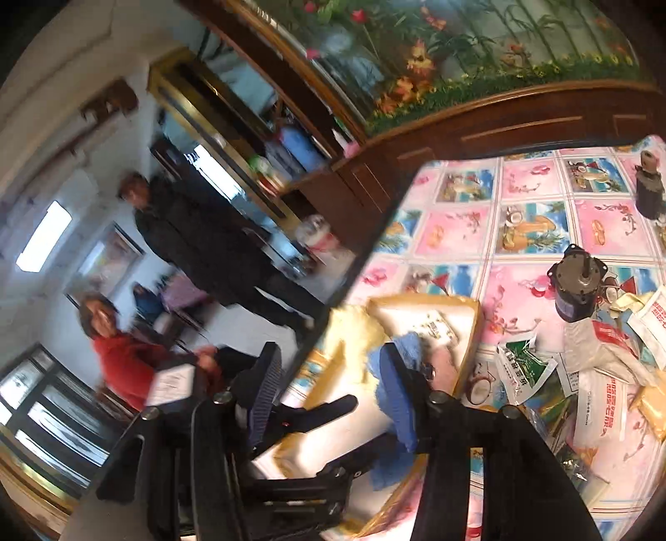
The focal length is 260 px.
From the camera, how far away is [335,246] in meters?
2.051

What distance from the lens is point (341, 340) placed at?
36.0cm

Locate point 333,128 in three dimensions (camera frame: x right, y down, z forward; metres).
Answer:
(0.021, -0.948, 1.382)

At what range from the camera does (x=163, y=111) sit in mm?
2153

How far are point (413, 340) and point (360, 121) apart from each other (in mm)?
1429

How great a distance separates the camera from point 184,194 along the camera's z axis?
1186mm

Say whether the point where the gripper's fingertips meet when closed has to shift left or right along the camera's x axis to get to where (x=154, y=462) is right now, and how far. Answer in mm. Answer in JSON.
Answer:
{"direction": "left", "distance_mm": 55}

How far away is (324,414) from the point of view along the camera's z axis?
189 millimetres

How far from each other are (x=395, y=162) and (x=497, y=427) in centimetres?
150.1

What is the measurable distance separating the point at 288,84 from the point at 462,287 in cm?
158.9

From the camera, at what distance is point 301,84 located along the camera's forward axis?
4.164 ft

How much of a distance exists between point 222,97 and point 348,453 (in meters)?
2.484

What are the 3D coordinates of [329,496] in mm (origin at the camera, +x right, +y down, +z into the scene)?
(0, 125, 111)

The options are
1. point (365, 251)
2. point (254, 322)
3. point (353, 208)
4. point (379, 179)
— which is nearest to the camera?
point (365, 251)

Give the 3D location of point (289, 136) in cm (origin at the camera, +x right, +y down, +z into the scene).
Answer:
(-26.7, -96.4, 148.8)

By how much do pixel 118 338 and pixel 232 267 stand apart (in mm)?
731

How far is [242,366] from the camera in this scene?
3.823 feet

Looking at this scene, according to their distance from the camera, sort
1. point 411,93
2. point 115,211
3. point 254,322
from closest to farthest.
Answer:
point 411,93
point 254,322
point 115,211

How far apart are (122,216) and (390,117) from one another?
481.2cm

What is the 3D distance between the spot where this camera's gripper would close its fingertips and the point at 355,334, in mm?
206

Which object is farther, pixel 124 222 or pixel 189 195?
pixel 124 222

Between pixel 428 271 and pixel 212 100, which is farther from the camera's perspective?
pixel 212 100

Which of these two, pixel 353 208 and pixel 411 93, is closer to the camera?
pixel 411 93

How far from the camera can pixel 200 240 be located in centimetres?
122.0

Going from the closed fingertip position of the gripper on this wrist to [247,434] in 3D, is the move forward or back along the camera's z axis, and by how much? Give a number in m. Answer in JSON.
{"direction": "back", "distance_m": 0.056}

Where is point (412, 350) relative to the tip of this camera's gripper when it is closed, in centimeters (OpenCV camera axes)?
(8.3, 3.3, 11.9)

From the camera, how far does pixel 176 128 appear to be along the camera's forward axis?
267.5 cm
